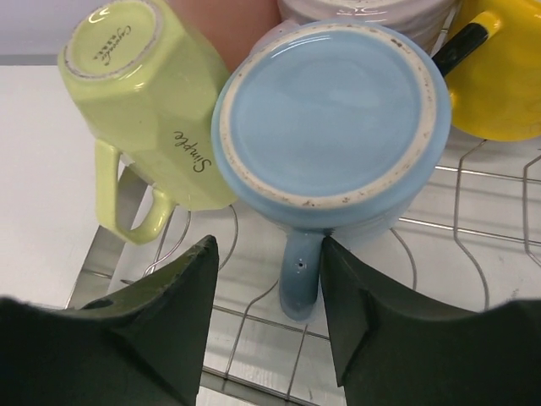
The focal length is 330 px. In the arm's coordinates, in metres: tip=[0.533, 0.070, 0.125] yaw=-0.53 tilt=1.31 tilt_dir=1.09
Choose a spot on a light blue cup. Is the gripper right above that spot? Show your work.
Light blue cup: pixel (325, 114)
Spot straight below the gripper: (293, 287)
Gap right in the picture: about 0.030 m
Gap up in the picture: about 0.046 m
Picture right, in the arm's axes = (cos(yaw), sin(yaw)) = (cos(-0.53), sin(-0.53)) = (0.863, -0.506)
Picture up, in the arm's axes = (-sin(yaw), cos(yaw)) = (0.506, 0.863)
Move = gap right * picture right + gap up * picture up = 0.030 * (0.863, -0.506) + 0.046 * (0.506, 0.863) = (0.049, 0.025) m
Goal = tip + move = (0.533, 0.070) + (0.049, 0.025) = (0.582, 0.095) m
Length of the move = sqrt(0.049^2 + 0.025^2) = 0.055 m
Lined up (within 0.02 m)? 0.055 >= 0.02, so no
